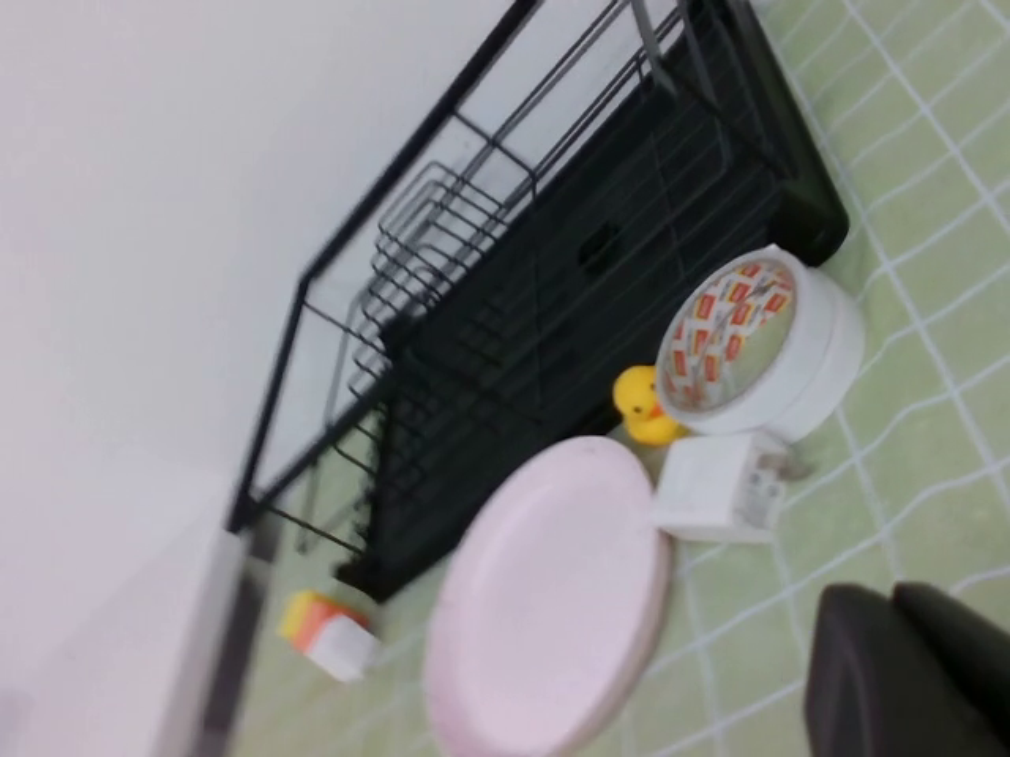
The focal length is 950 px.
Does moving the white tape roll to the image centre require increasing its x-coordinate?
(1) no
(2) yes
(1)
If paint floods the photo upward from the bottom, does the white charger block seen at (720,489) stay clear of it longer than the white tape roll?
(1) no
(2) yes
(1)
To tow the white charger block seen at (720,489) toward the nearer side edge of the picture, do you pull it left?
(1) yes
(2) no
(2)
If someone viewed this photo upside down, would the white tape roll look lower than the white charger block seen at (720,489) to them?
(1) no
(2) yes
(2)
